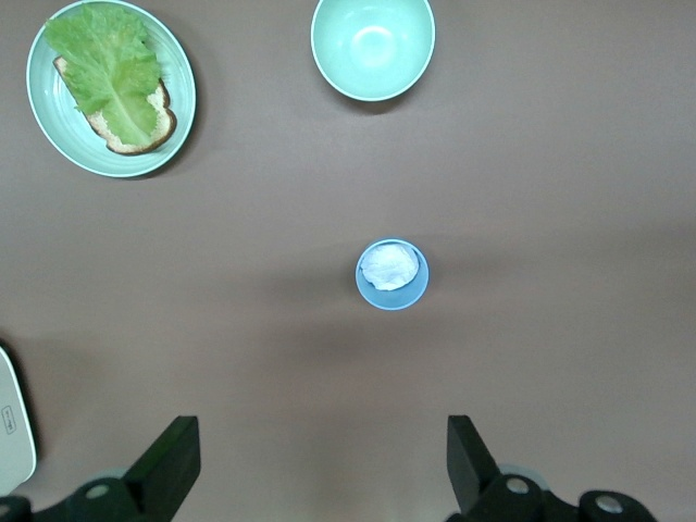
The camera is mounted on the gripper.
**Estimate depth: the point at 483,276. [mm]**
561 mm

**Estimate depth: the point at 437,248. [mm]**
554 mm

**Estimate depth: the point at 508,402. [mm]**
599 mm

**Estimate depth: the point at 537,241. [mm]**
549 mm

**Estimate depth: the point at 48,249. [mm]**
561 mm

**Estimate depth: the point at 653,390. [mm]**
592 mm

